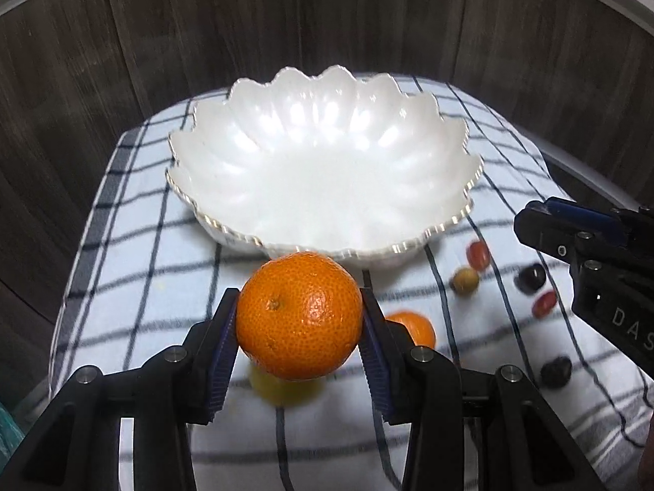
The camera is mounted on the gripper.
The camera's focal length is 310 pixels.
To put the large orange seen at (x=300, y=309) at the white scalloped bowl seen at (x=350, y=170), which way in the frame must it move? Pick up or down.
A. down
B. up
B
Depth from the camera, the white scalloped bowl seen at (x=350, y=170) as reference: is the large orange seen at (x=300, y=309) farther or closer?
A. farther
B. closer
B
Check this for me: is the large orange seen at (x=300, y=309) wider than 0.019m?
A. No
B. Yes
B
